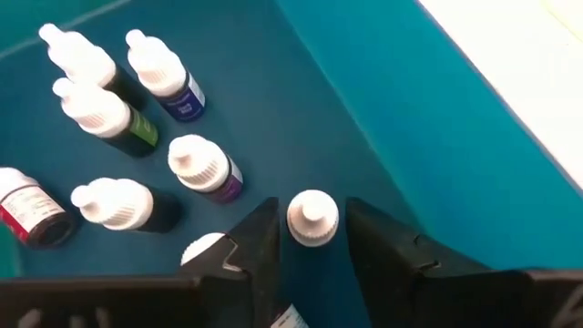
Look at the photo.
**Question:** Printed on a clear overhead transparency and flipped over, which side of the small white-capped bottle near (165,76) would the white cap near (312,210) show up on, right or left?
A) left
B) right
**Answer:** A

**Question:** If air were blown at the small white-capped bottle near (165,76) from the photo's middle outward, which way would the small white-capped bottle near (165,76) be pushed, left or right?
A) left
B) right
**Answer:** A

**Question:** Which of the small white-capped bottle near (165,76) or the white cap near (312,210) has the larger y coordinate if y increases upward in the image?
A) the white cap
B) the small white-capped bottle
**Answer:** B

